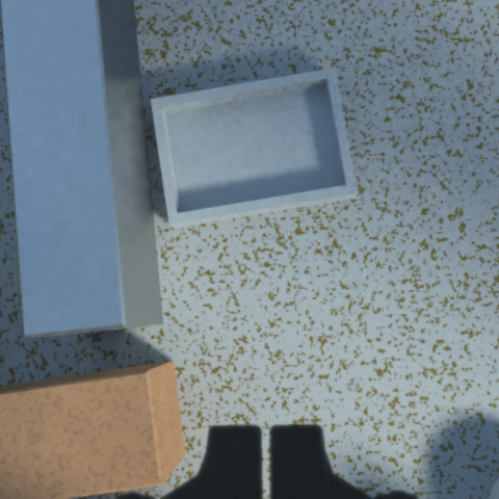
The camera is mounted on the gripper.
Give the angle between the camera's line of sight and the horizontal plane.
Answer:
83 degrees
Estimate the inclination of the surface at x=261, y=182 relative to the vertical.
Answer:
90 degrees
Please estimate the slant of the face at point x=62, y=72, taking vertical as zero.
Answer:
90 degrees
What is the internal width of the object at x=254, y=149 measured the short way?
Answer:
42 millimeters
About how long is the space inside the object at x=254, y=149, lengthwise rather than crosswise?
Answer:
64 millimeters
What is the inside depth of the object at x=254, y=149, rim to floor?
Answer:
8 millimeters
